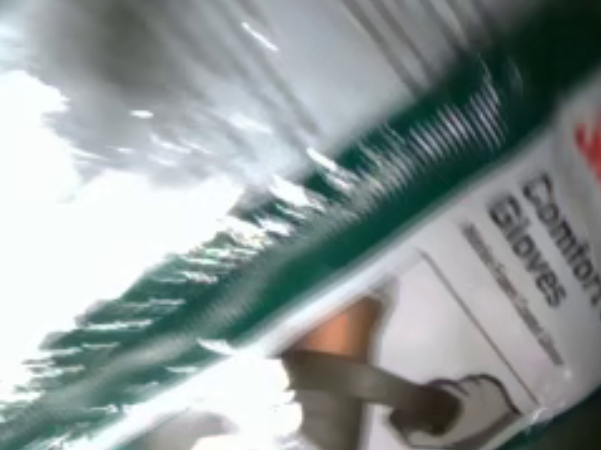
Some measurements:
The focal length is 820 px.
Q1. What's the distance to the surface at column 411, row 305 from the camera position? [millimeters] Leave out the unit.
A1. 153

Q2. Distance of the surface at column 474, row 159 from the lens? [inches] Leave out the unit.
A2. 5.6

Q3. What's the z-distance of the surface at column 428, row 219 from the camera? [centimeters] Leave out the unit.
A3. 14.6

